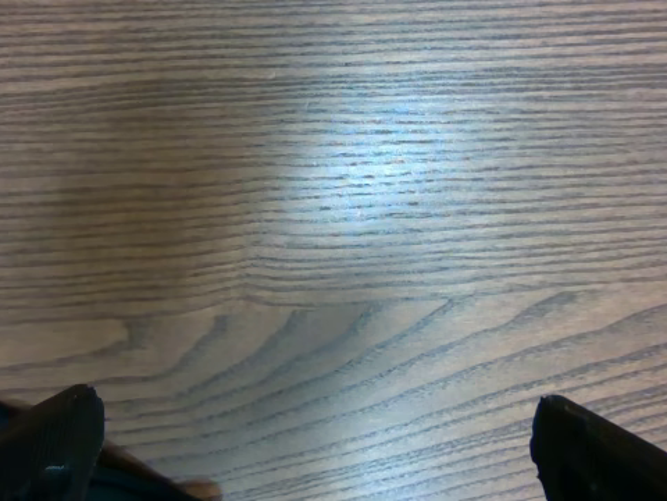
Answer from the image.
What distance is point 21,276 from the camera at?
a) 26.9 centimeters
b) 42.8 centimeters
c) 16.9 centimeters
c
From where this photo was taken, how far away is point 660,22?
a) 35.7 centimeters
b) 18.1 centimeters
b
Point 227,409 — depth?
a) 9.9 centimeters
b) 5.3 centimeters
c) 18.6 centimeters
c
